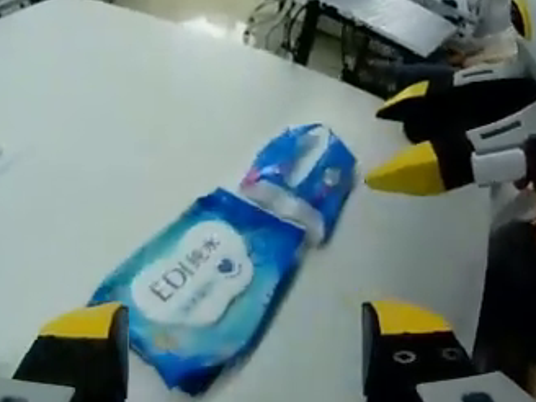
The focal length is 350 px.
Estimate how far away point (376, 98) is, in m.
0.576
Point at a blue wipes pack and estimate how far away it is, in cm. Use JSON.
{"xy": [301, 177], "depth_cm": 33.6}
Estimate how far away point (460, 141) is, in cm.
17.1
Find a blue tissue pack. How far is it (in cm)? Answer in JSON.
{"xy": [203, 288], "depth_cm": 25.5}
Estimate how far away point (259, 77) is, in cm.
57.7
